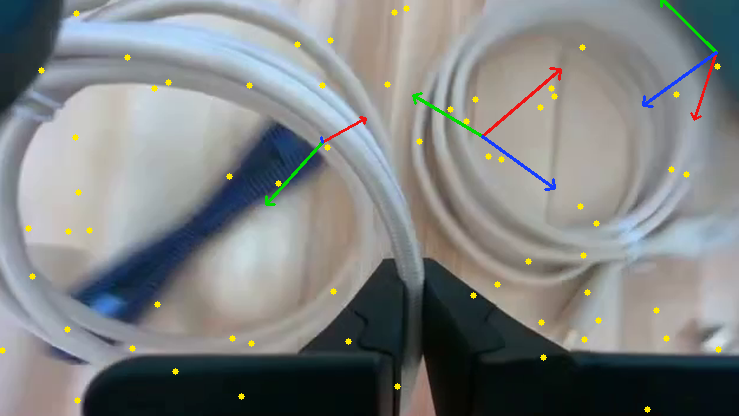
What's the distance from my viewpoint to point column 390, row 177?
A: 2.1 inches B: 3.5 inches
B
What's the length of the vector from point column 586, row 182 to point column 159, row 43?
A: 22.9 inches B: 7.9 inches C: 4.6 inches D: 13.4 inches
B
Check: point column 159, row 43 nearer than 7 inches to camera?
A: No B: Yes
B
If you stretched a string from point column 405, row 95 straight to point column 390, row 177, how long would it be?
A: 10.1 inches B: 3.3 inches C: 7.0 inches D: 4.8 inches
D
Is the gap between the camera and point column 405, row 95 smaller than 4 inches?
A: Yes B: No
B
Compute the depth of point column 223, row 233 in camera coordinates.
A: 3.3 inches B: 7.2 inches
B
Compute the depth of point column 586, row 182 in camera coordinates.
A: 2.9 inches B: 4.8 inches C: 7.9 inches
C
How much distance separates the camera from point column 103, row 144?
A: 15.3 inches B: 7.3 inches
B
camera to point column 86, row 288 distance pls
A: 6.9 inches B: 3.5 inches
A
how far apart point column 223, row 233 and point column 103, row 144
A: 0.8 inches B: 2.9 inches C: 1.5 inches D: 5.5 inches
B
